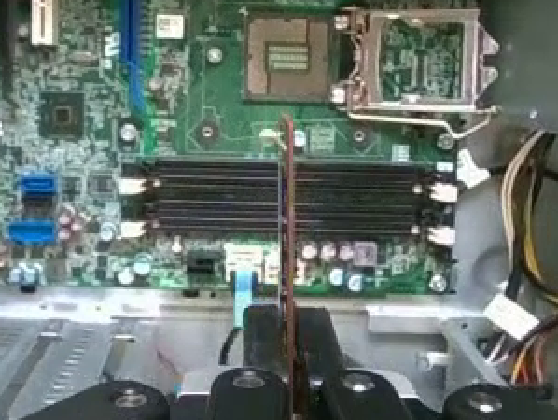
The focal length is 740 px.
How far is pixel <519, 137> from where the picture was taken? Round it. Spell it out. thirty-eight centimetres
How far is pixel <101, 204> from where the picture was taken? Round it. Spell it out. thirty-seven centimetres
How far is pixel <249, 96> from where the picture was taken? Round it. Spell it out. thirty-five centimetres
How far is pixel <303, 230> from where the picture was taken? Round it. Spell it out. thirty-seven centimetres
How far is pixel <454, 101> from where the picture was taken? Round it. Spell it out. thirty-four centimetres
